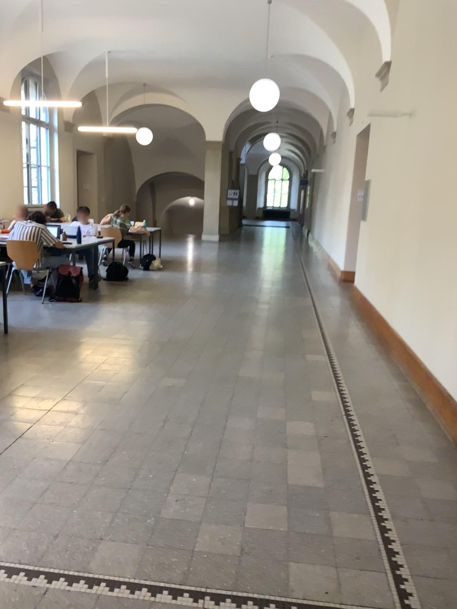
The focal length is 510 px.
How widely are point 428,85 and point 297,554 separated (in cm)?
390

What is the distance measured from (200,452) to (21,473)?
98cm

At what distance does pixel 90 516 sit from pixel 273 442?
1238 millimetres

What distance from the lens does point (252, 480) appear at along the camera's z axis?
8.92ft

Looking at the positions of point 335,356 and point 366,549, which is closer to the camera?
point 366,549

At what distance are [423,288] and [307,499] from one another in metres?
2.50

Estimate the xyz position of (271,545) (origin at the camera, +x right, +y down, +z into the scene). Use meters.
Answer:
(0.19, 1.07, 2.20)

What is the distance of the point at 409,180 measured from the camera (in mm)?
4758

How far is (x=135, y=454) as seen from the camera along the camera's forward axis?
2924 millimetres

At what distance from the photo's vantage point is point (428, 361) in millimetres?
4109

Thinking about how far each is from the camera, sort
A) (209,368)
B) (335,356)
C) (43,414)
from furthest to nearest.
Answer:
(335,356) → (209,368) → (43,414)

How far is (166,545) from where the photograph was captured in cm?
217

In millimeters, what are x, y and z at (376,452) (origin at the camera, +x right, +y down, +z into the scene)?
(902, 937, 3084)

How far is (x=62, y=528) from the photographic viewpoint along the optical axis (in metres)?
2.24

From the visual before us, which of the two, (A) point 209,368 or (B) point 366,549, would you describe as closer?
(B) point 366,549

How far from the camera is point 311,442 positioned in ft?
10.5

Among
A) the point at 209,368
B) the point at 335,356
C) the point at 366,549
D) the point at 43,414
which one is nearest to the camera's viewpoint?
the point at 366,549

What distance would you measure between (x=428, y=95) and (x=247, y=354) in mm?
2774

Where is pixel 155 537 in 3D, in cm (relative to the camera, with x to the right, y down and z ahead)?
(-32, 105, 222)

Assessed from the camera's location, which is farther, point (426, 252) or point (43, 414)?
point (426, 252)

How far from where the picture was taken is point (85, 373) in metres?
4.13

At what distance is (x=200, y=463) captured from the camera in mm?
2859

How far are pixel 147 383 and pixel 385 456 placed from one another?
6.12 feet
